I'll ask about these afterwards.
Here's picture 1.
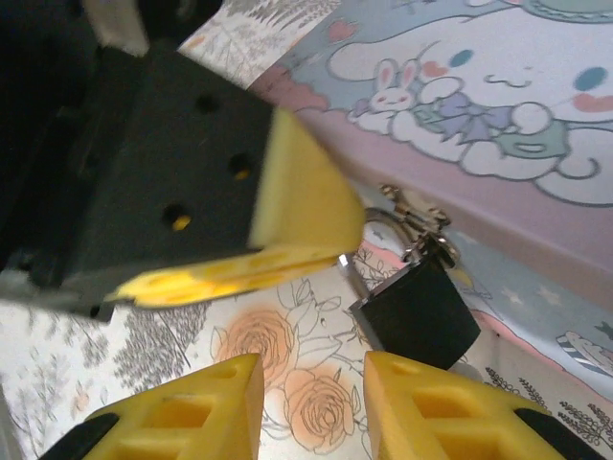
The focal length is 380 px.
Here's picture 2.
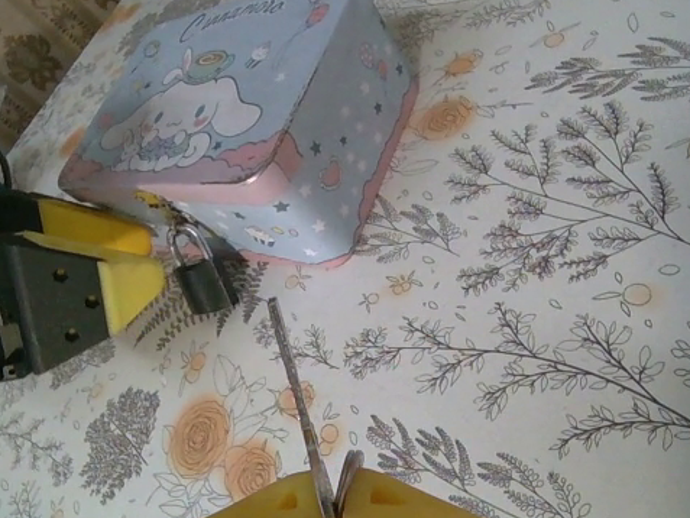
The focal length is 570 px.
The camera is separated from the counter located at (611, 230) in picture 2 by 22.1 cm.
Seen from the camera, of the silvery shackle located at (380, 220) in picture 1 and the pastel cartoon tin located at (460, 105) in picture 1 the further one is the silvery shackle.
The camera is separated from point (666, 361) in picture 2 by 18.8 cm.
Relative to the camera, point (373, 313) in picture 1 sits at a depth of 10.3 cm.
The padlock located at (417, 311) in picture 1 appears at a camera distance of 10.3 cm.
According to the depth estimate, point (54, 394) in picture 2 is 35.1 cm from the camera.
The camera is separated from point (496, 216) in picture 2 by 25.2 cm.
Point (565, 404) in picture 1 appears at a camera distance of 11.4 cm.
